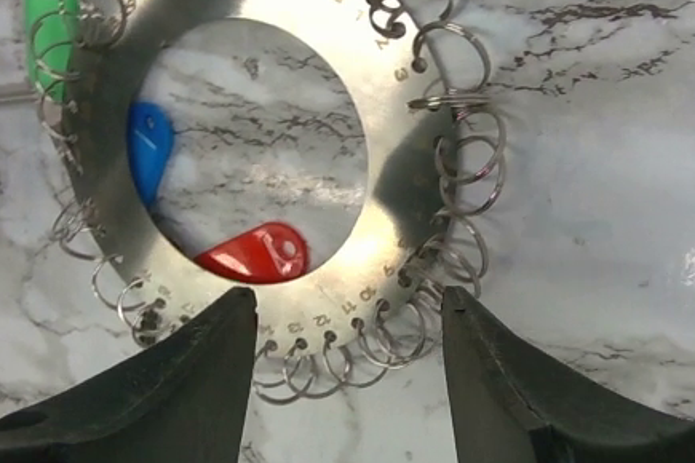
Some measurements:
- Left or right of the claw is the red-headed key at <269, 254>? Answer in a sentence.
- To bring the tool in line with the red-headed key at <269, 254>, nudge it left.
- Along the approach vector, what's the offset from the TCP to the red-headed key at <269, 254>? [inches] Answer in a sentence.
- Counting only the direction the gripper points, the red-headed key at <269, 254> is ahead of the jaw tips by 1.9 in.
